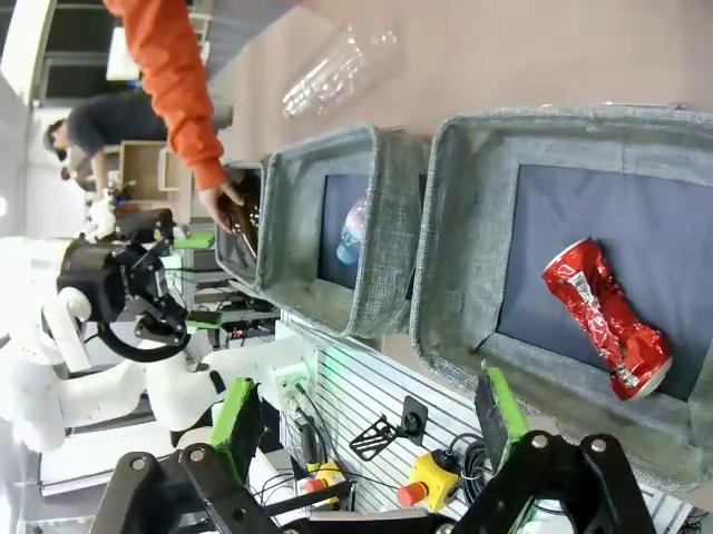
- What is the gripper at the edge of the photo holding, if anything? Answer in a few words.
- Nothing, it is empty
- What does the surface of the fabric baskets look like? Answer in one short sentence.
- The baskets have a mottled grey woven texture.
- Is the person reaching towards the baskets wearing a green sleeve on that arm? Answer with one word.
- No
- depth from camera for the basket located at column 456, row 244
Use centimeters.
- Along the camera's viewing axis, the basket located at column 456, row 244 is 37.3 cm out.
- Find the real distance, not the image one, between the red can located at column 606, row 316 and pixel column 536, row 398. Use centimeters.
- The red can located at column 606, row 316 and pixel column 536, row 398 are 8.9 cm apart.
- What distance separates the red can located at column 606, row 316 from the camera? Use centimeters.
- The red can located at column 606, row 316 lies at roughly 25.2 cm from the camera.
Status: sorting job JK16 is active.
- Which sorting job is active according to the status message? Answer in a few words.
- JK16
